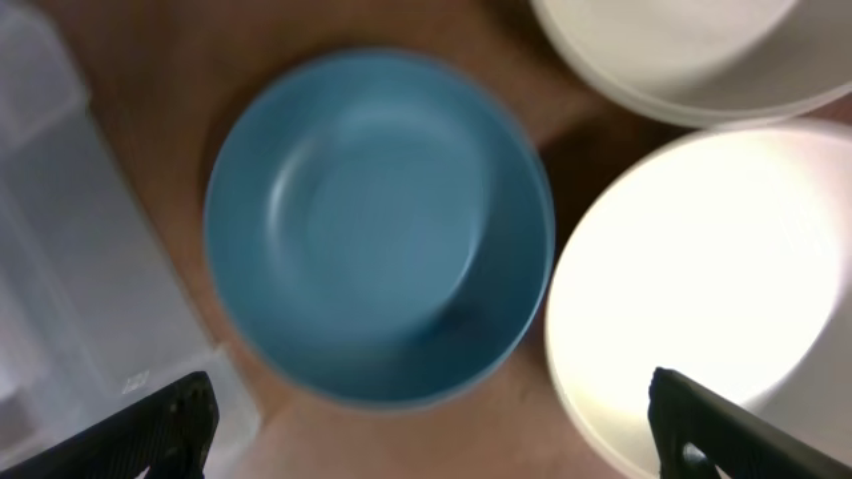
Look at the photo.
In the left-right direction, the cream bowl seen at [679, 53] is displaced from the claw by fifteen centimetres right.
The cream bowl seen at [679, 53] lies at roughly twenty-five centimetres from the camera.
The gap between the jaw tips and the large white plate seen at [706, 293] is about twenty-four centimetres.
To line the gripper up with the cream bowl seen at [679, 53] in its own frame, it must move seven centimetres up.
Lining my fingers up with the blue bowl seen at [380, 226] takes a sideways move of three centimetres left.
